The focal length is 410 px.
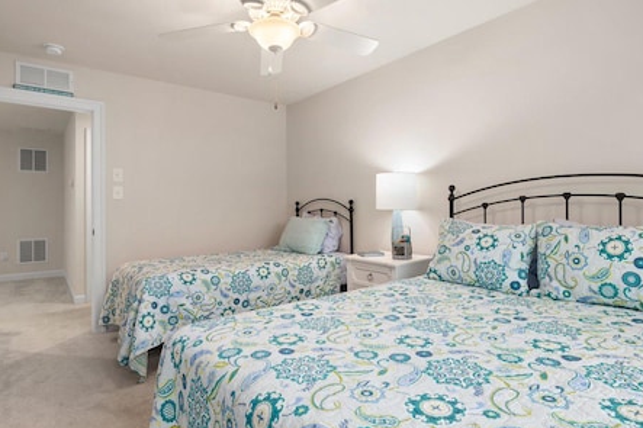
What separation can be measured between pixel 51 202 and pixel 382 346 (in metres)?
7.21

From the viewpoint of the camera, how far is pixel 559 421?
94cm

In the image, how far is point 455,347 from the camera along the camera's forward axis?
1422mm

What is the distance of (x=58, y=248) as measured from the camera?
6.91 metres

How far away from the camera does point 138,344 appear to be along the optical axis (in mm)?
2701

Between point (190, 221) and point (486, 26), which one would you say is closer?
point (486, 26)

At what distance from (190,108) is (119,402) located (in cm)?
292

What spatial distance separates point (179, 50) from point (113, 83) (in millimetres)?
1003

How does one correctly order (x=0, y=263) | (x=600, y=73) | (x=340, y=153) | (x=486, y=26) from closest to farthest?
(x=600, y=73)
(x=486, y=26)
(x=340, y=153)
(x=0, y=263)

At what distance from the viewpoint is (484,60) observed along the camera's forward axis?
2889 millimetres

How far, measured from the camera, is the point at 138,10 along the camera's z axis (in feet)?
8.76

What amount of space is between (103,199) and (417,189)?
286 cm

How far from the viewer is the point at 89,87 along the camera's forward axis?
378 cm

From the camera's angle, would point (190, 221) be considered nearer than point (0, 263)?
Yes

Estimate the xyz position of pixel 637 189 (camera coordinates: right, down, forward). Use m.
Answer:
(1.70, -0.13, 2.21)

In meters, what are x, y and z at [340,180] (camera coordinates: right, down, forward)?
(0.20, -0.35, 4.27)

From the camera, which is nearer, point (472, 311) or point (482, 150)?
point (472, 311)

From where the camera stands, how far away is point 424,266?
10.7ft

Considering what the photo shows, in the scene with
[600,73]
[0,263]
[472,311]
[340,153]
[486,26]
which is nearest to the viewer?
[472,311]

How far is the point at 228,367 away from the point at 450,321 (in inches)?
36.4

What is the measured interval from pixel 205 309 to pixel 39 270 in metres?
5.36

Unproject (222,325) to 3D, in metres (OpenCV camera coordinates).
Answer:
(-0.40, 0.45, 1.67)

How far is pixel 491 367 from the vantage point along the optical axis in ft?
4.06
